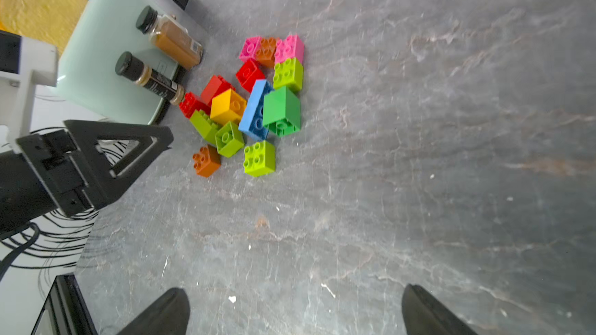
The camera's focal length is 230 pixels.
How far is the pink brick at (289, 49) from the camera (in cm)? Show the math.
True size ≈ 3.7 cm
Opposite edges: (276, 49), (304, 49)
Size in pixels = 304 - 276 = 28 px
Depth = focal length × true size / size in pixels = 230 × 3.7 / 28 = 30.4 cm
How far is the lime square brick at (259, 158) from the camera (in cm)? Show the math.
True size ≈ 3.6 cm
Opposite edges: (245, 159), (275, 158)
Size in pixels = √((275 - 245)² + (159 - 158)²) = 30 px
Depth = focal length × true size / size in pixels = 230 × 3.6 / 30 = 27.6 cm
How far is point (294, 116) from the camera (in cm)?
26.3
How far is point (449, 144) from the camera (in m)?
0.18
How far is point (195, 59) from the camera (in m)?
0.45
